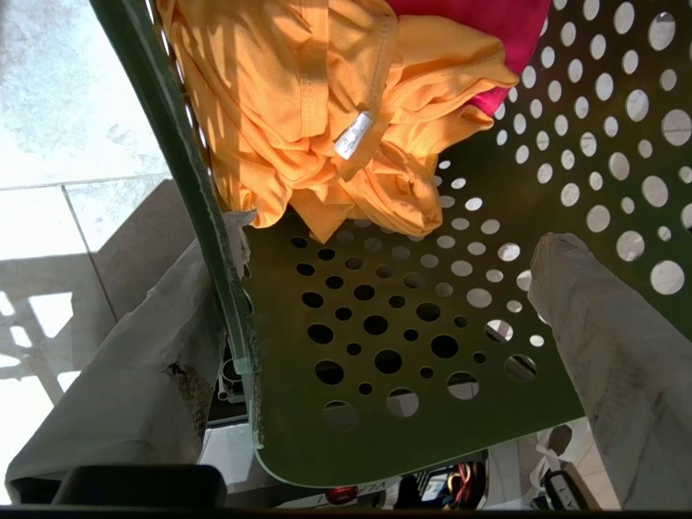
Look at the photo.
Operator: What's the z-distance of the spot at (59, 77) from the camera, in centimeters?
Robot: 38.8cm
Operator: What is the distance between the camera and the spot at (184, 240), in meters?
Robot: 0.518m
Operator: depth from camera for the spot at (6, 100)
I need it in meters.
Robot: 0.386m
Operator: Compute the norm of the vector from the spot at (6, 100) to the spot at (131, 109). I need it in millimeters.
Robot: 95mm
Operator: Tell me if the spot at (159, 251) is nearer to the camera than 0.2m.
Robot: nope
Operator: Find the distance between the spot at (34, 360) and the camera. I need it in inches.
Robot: 22.6in
